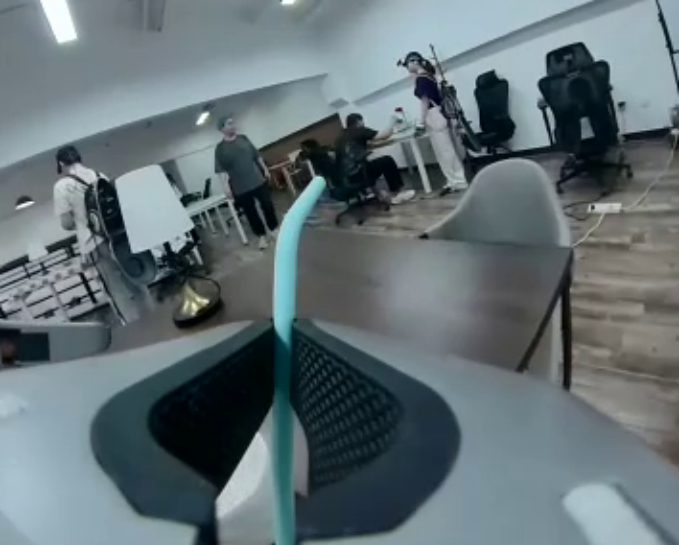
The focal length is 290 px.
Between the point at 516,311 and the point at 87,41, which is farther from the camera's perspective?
the point at 87,41

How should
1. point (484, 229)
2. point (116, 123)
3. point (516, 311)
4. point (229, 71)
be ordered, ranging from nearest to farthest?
point (516, 311)
point (484, 229)
point (116, 123)
point (229, 71)

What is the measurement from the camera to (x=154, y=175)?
53.0 cm

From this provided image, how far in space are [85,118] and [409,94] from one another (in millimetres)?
4482

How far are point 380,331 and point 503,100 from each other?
3399 mm

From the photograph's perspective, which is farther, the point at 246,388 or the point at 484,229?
the point at 484,229

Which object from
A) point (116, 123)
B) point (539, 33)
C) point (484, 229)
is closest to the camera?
point (484, 229)

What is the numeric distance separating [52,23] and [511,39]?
4.415m

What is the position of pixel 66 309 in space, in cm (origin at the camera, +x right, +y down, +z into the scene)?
(-344.9, 74.8, 291.0)

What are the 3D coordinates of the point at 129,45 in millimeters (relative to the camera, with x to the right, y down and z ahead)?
(-2764, -2857, 2391)

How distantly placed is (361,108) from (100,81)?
401.4 cm

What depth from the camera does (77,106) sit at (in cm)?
234.2

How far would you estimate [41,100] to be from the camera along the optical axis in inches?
79.44

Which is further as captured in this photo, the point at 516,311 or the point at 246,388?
the point at 516,311

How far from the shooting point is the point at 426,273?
543 millimetres

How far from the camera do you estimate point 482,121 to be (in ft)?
9.744

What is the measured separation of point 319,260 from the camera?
0.755 meters

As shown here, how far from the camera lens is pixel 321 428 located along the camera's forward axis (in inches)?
4.03

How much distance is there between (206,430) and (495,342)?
1.171 feet

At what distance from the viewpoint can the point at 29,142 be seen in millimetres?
2136

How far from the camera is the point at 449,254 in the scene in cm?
56.9

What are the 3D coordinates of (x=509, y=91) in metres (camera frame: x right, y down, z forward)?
(1.992, -1.852, 2.646)

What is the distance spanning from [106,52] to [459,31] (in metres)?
4.547
